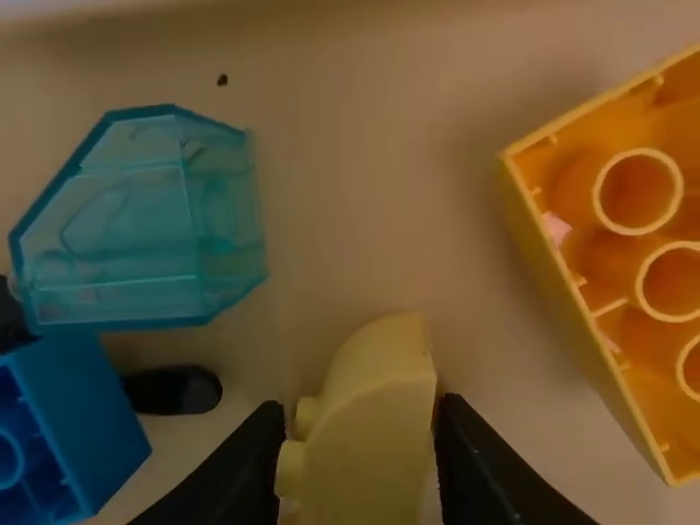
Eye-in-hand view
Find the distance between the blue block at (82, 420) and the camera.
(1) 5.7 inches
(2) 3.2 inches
2
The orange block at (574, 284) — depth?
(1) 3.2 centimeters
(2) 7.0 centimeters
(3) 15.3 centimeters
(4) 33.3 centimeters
2
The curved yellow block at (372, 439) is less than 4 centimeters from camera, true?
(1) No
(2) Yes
1
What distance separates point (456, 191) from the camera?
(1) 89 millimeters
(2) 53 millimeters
1
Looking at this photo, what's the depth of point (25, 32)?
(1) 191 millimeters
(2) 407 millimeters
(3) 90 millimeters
3
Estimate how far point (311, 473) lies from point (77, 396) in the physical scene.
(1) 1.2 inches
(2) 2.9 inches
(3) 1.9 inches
3
